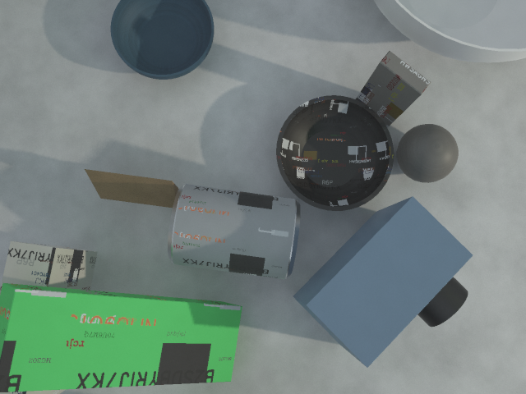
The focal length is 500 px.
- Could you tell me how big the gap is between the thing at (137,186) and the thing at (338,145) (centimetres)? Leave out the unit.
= 9.7
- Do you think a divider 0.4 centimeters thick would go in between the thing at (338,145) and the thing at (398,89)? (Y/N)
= Y
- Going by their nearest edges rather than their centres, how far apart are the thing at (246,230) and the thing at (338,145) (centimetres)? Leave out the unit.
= 0.4
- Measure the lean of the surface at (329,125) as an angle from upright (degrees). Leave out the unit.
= 51
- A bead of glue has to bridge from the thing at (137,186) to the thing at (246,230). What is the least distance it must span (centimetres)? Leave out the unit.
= 0.5
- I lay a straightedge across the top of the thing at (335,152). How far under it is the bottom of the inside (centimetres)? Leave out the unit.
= 2.9
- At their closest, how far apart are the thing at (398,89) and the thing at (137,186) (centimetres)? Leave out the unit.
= 19.9
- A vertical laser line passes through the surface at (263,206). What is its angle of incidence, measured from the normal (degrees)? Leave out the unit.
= 39
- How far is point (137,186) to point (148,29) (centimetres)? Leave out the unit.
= 17.4
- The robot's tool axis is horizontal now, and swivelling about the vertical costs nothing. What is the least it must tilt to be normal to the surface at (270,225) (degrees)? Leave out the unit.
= 79
